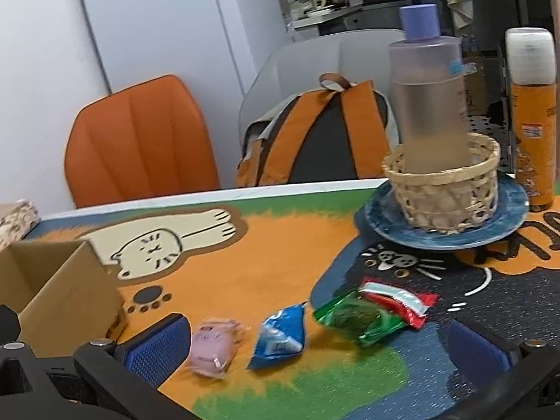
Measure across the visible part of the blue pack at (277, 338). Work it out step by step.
Physical span ~ 3.4 cm
Edges: (269, 317), (286, 359)
Span in pixels = sqrt((286 - 269)**2 + (359 - 317)**2) = 45 px
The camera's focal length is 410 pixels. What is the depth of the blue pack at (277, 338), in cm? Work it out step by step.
Depth = focal length * physical span / span in pixels = 410 * 3.4 / 45 = 31.0 cm
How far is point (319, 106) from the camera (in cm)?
82.0
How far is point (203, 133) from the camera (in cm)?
109.6
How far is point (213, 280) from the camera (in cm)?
41.7
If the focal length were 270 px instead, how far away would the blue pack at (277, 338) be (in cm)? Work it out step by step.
Depth = focal length * physical span / span in pixels = 270 * 3.4 / 45 = 20.4 cm
